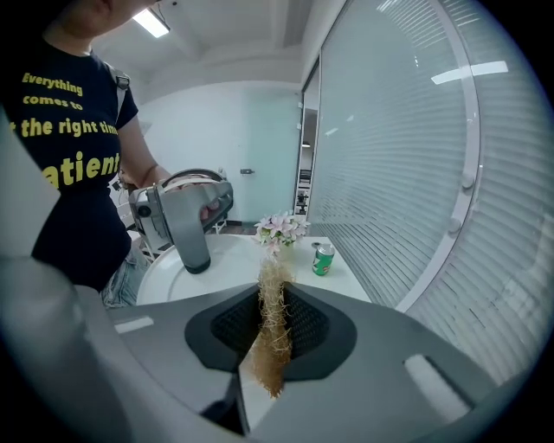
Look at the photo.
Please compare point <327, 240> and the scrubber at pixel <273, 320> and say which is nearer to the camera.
the scrubber at pixel <273, 320>
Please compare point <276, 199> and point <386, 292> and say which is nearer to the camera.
point <386, 292>
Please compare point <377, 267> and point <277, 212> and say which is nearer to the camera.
point <377, 267>
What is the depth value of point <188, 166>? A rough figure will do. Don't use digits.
one hundred eighty-eight centimetres
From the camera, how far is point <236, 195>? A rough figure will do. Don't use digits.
two hundred fourteen centimetres
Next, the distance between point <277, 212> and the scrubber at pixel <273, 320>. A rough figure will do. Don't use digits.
two hundred twenty-one centimetres
